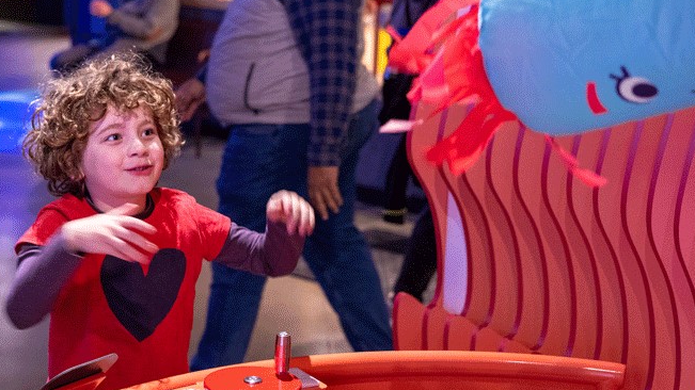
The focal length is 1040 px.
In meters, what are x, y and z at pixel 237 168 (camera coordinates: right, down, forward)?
(-0.24, -0.06, 2.31)

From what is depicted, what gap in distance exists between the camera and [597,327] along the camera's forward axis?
1425mm

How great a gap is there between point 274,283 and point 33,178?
1.90 meters

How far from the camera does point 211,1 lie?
21.4 feet

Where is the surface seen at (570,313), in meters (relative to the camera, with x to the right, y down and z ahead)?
(0.31, 0.17, 1.45)

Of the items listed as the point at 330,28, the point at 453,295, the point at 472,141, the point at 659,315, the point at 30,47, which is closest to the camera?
the point at 472,141

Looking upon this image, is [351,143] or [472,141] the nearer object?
[472,141]

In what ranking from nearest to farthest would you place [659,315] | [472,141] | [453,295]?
1. [472,141]
2. [659,315]
3. [453,295]

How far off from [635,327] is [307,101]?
3.67 feet

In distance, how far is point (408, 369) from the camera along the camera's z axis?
4.23 ft

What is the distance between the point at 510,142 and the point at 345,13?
2.67 feet

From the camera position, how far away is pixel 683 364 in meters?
1.33

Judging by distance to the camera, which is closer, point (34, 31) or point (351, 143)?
point (351, 143)

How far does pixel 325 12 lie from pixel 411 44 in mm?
1065

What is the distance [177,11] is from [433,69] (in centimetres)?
539

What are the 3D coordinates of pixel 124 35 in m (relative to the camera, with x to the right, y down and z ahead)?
(-1.29, -0.92, 6.13)

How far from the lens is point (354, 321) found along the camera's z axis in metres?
2.50

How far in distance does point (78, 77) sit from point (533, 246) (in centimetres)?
69

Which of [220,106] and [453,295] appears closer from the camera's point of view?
[453,295]

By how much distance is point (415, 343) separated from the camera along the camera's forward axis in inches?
65.1

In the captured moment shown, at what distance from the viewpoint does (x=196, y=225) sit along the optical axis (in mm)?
1536

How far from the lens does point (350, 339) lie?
253cm

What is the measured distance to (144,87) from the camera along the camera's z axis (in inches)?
59.7
